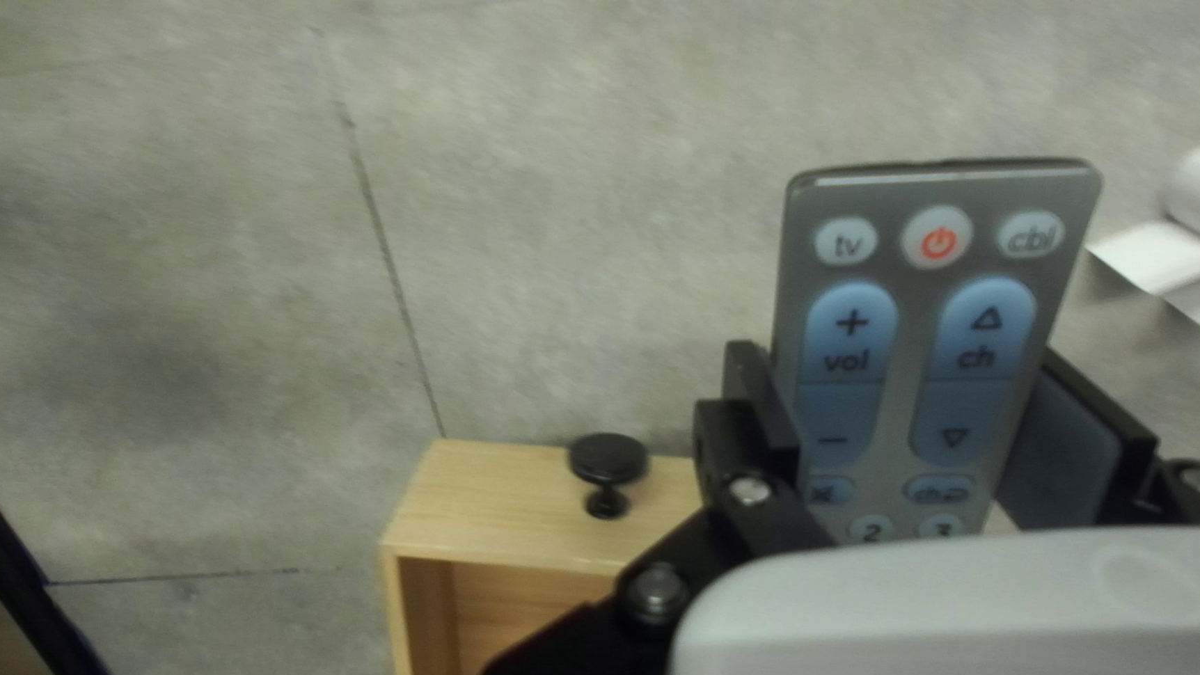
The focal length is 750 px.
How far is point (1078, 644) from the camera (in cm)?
7.0
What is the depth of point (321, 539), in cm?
48.2
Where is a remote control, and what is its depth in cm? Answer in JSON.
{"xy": [928, 246], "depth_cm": 12.2}
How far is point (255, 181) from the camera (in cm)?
35.9
